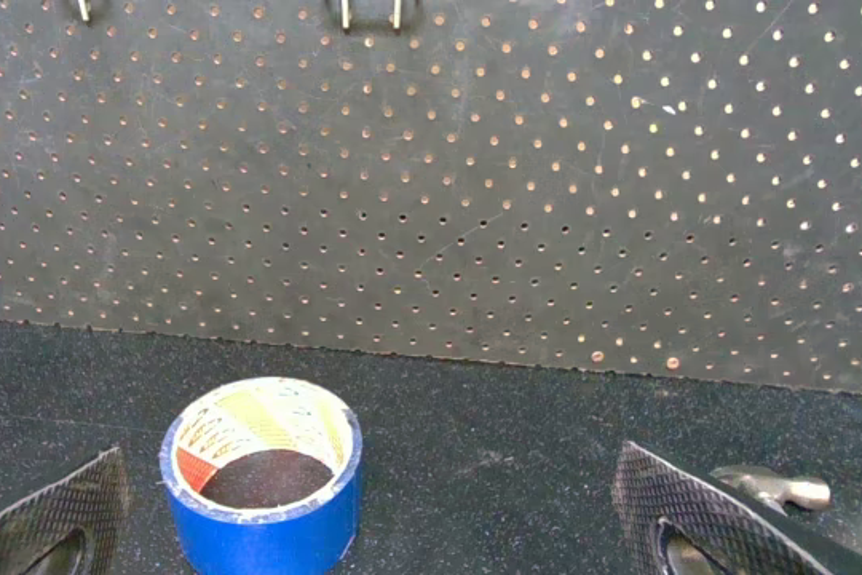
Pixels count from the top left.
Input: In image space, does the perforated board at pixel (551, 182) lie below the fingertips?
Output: No.
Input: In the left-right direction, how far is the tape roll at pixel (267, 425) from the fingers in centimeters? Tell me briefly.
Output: Something like 5.9 cm left.
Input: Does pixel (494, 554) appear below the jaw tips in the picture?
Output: Yes.
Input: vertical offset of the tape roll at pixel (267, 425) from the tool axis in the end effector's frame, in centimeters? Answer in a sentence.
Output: Move the gripper 12.2 cm down.
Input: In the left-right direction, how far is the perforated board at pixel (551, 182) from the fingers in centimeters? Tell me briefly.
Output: Something like 10.3 cm right.
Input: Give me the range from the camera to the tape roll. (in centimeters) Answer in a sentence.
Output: The camera is 28.1 cm from the tape roll.
